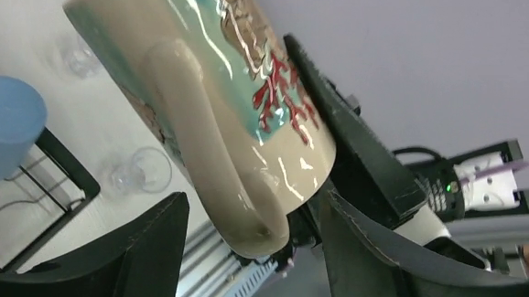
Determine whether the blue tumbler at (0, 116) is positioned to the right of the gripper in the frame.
nope

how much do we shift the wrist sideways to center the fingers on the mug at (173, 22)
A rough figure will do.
left: 31 millimetres

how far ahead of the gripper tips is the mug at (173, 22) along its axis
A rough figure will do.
approx. 44 millimetres

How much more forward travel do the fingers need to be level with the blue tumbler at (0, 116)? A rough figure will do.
approx. 129 millimetres

